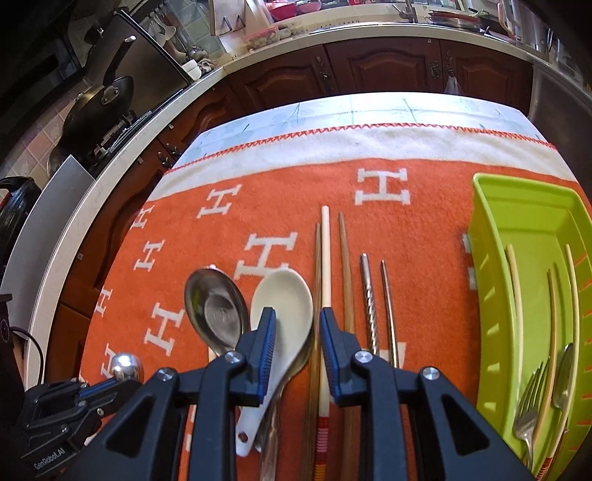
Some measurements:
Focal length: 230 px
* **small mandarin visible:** N
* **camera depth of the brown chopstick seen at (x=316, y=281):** 6 in
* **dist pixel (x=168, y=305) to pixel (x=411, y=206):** 9 in
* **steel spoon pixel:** (x=217, y=307)
